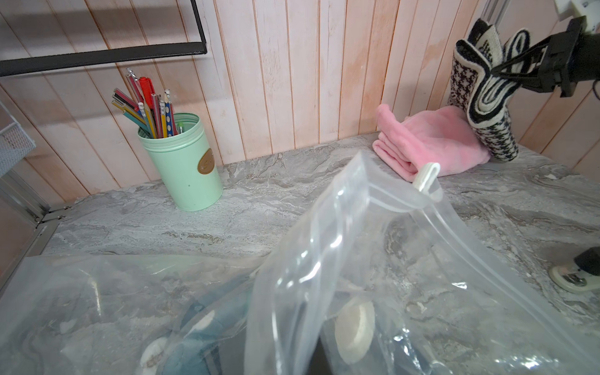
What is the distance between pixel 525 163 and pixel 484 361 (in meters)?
0.472

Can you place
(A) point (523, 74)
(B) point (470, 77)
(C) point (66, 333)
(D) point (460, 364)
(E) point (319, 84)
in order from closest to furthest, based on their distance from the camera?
(D) point (460, 364) < (C) point (66, 333) < (A) point (523, 74) < (B) point (470, 77) < (E) point (319, 84)

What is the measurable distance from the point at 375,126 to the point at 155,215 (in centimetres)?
61.6

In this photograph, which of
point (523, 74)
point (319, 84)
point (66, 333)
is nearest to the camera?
point (66, 333)

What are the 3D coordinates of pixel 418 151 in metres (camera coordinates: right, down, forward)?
(0.244, -0.068, 0.445)

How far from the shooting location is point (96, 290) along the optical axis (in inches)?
12.51

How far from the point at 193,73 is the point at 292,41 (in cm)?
22.1

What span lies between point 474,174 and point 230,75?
57.6 centimetres

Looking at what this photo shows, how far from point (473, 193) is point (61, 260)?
0.779 metres

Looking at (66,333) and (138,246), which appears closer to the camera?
(66,333)

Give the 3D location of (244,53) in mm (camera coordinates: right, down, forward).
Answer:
(-117, -264, 450)

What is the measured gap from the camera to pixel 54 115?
1.306 feet

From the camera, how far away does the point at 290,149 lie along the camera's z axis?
60.7 centimetres

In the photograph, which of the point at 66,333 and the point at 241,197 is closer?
the point at 66,333

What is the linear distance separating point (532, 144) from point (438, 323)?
574 mm

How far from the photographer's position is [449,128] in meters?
0.512

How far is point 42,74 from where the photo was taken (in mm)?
363

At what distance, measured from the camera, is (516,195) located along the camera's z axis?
0.434m

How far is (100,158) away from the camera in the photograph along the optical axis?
1.517 feet

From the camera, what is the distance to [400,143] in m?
0.466

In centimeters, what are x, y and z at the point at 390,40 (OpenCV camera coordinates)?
(22.4, -34.1, 53.8)

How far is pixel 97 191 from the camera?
1.630ft

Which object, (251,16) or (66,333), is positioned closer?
(66,333)
